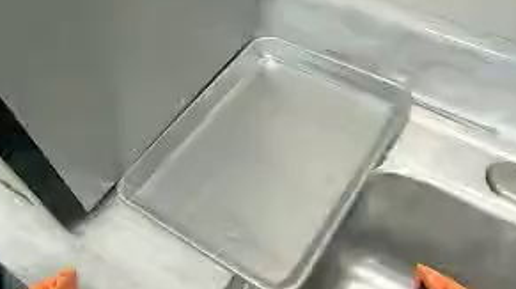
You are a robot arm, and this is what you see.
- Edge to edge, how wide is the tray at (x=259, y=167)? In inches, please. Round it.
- 9 in.
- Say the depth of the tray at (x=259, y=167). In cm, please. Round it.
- 51 cm.
